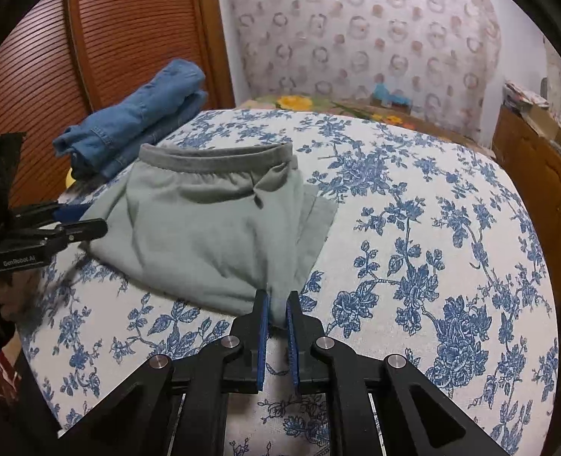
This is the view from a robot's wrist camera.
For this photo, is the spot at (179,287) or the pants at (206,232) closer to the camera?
the spot at (179,287)
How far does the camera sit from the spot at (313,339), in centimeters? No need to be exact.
approx. 8 centimeters
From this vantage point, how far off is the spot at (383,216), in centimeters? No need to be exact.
approx. 17 centimeters
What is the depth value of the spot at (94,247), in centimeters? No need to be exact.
approx. 16 centimeters
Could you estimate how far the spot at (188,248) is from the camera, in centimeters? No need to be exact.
approx. 15 centimeters
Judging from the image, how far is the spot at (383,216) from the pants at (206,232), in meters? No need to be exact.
approx. 0.13 meters
